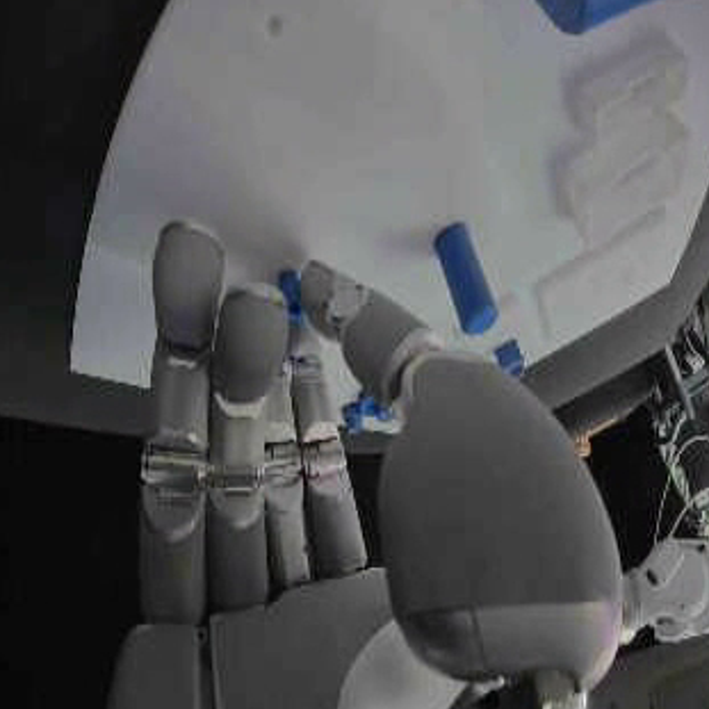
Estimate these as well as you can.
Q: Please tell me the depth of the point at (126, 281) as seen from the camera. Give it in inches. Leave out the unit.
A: 4.5
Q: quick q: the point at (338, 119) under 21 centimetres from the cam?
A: yes
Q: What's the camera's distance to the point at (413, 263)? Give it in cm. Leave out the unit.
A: 15.1
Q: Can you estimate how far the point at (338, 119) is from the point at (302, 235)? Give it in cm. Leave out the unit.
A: 4.3
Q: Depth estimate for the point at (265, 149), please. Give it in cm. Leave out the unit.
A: 9.2
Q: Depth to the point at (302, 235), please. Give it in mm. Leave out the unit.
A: 123
